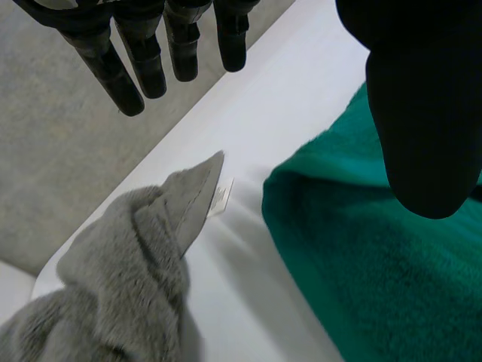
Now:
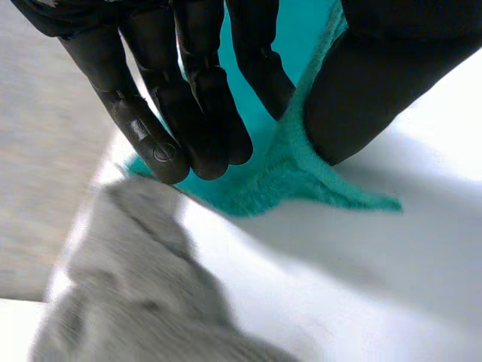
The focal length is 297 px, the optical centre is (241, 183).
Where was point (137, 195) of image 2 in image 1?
[154, 217]
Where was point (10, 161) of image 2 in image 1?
[58, 136]
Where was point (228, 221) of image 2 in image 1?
[235, 281]
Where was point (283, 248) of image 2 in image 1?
[284, 341]
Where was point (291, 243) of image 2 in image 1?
[295, 340]
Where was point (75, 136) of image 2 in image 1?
[123, 132]
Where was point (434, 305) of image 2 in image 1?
out of view
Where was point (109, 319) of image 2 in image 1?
[74, 351]
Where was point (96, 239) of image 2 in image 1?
[97, 253]
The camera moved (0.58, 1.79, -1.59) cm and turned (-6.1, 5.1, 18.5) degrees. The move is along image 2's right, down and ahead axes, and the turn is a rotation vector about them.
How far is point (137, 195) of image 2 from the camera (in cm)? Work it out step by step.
Same point in image 1: (154, 217)
Lens distortion: small
Corrected for the turn = (154, 217) rotated by (6.1, -5.1, -18.5) degrees = (137, 217)
Disparity in y = 217 - 195 = 22 px
Pixels from centre = 217 - 183 = 34 px
Depth = (focal length · move down - pixels from centre · move ahead) / disparity = (297 · 1.79 - 34 · (-1.59)) / 22 = (531.63 - (-54.06)) / 22 = 585.69 / 22 = 26.6 cm
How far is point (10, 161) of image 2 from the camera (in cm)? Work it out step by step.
Same point in image 1: (58, 136)
Lens distortion: small
Corrected for the turn = (58, 136) rotated by (6.1, -5.1, -18.5) degrees = (6, 170)
Disparity in y = 170 - 161 = 9 px, too small to triangulate
Depth ≈ 52.1 cm
